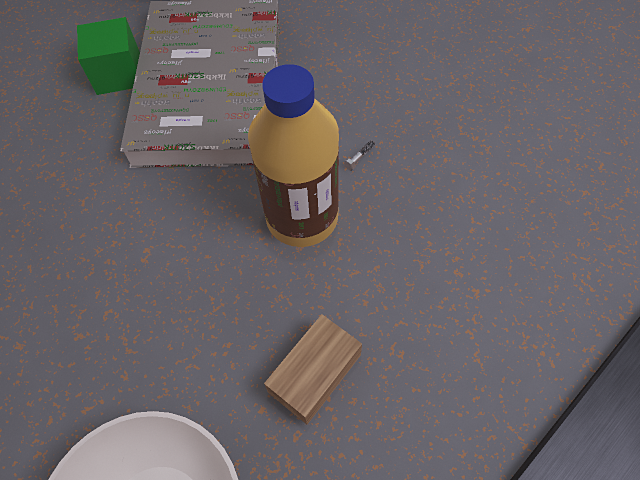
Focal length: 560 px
Depth-wise, of the block at 313,368 and the bolt at 358,155, the nearer is the block.
Between the book at 200,82 and the bottle at 296,158, the lens is nearest to the bottle.
The distance from the camera to the point at 502,223 is 44.9cm.
The actual distance between the bottle at 296,158 and the book at 200,82 is close to 19.5cm.
The distance between the lens and the point at 315,238 is 43.6cm.
The point at 137,378 is at a depth of 39.7cm.
